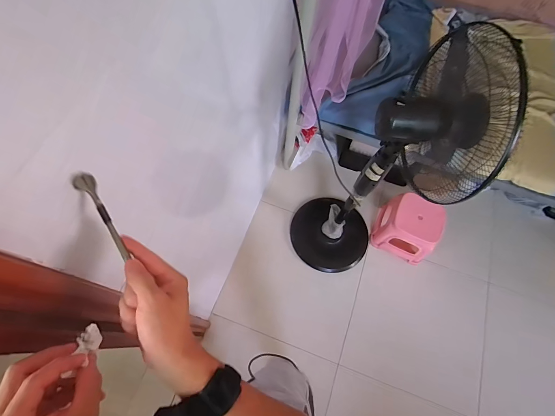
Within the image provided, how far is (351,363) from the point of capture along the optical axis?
53.18 inches

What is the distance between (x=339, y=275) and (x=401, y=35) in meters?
1.182

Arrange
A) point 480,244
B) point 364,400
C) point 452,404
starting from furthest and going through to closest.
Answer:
1. point 480,244
2. point 364,400
3. point 452,404

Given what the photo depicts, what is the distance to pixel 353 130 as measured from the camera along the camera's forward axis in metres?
1.192

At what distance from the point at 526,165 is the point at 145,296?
131.2 centimetres

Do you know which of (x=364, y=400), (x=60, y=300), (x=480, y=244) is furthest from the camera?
(x=480, y=244)

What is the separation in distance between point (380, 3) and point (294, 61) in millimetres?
324

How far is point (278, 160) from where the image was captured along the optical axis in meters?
1.631

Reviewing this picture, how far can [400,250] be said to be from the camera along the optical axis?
1.419 meters

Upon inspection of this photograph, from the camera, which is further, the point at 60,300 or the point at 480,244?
the point at 480,244

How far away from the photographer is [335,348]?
1.337 metres

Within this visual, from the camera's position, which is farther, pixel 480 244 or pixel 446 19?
pixel 480 244

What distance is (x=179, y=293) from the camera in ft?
1.144

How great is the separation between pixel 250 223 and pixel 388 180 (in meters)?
0.732

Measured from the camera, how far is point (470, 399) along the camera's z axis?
3.888 feet

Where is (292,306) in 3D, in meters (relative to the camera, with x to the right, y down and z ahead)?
(0.074, 0.489, 1.492)

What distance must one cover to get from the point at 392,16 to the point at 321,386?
1.718 meters

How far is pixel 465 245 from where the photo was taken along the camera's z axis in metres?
1.592

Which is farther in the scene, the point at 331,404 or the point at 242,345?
the point at 242,345

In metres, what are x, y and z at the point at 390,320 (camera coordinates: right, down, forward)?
(0.506, 0.505, 1.344)

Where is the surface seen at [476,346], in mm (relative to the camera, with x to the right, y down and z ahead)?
(921, 643, 1392)

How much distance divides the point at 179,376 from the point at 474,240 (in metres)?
1.664

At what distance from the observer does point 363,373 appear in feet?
4.347
